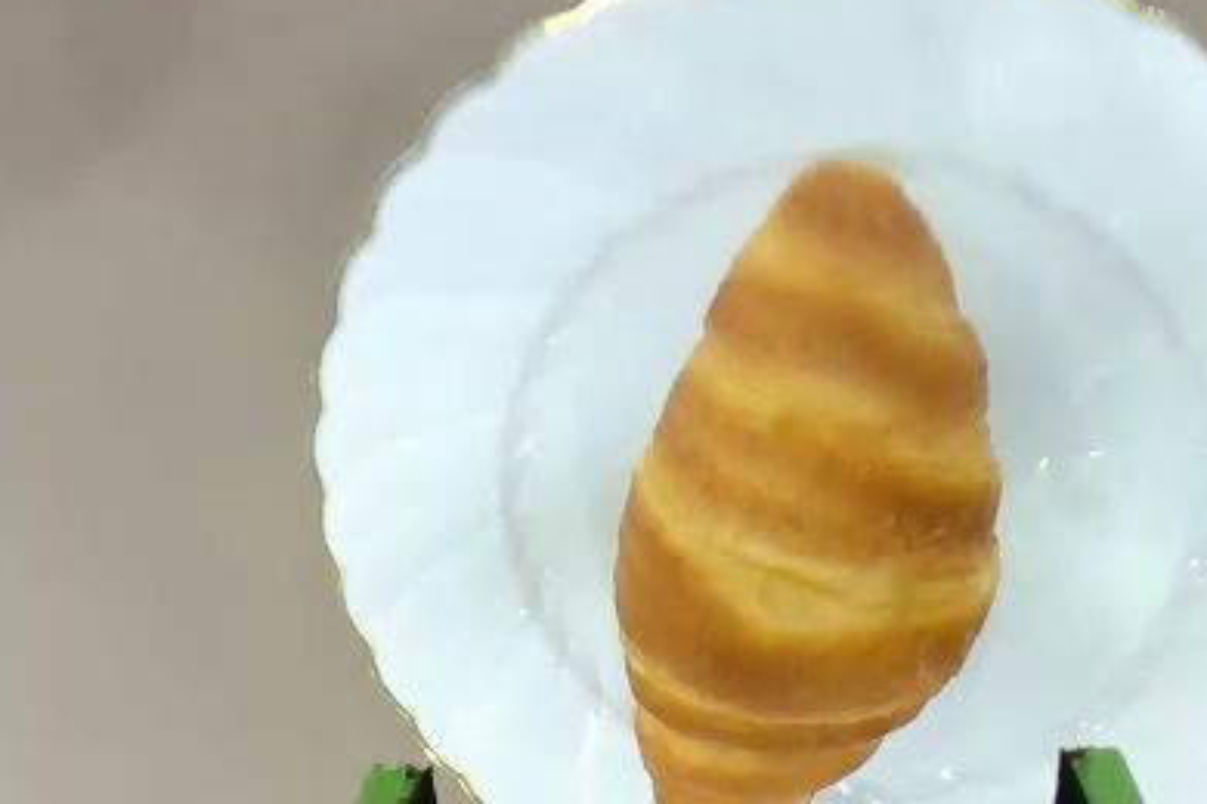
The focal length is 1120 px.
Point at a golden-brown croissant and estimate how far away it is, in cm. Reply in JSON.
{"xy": [815, 505], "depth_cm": 17.8}
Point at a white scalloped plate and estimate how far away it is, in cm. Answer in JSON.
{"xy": [1159, 335], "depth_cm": 19.2}
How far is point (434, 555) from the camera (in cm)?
23.1
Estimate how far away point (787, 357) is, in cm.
18.1
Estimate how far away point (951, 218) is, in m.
0.190
